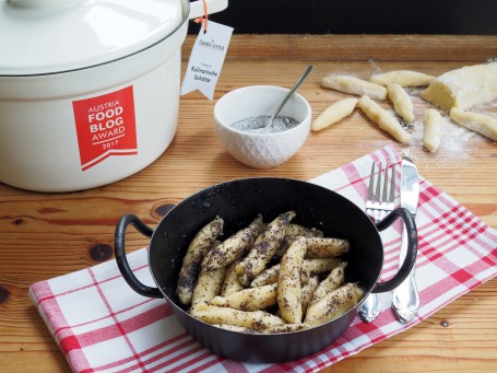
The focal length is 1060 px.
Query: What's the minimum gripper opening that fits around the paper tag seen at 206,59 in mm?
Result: Roughly 36 mm.
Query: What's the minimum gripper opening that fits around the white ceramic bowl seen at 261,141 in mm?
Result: Roughly 102 mm.
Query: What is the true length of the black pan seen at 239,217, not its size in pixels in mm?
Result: Roughly 277 mm.
